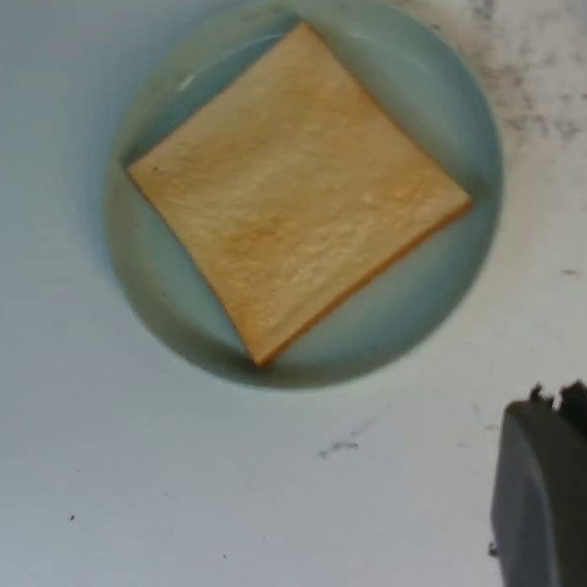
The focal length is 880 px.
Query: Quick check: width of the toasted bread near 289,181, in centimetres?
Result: 10.2 centimetres.
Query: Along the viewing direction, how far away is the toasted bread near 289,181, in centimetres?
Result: 37.7 centimetres.
